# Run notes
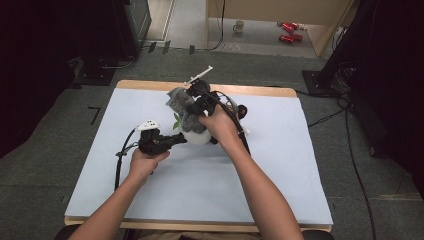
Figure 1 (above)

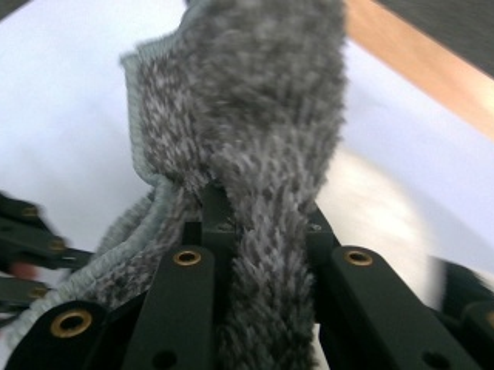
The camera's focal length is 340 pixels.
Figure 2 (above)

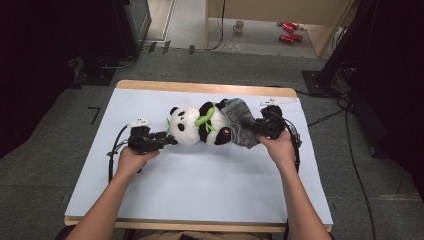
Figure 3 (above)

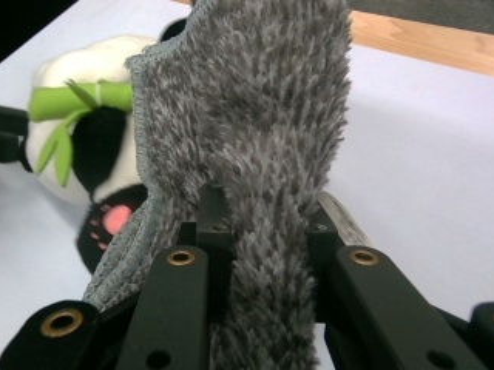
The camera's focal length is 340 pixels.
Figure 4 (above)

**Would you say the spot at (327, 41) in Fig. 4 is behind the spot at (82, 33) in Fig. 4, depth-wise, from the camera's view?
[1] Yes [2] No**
2

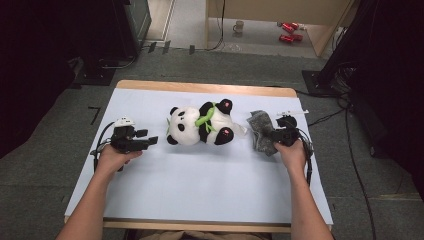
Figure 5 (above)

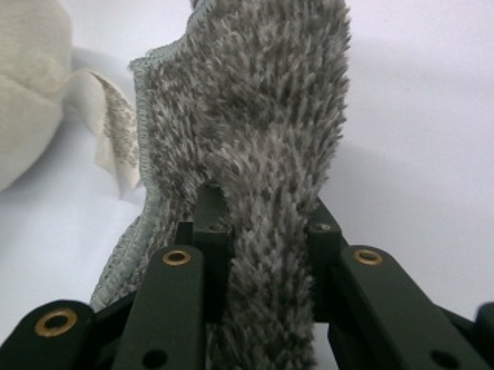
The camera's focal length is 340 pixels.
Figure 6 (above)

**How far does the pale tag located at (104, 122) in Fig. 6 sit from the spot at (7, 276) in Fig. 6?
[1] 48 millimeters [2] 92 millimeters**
2

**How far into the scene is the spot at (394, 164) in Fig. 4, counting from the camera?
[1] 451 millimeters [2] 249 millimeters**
2

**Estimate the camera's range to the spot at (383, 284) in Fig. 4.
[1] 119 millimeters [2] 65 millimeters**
2

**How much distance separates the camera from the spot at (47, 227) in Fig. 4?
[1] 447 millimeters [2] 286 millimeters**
2

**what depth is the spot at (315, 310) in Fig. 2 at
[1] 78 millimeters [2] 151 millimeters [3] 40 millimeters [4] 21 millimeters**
1

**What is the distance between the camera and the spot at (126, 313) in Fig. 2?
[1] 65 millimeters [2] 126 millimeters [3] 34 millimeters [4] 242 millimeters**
1

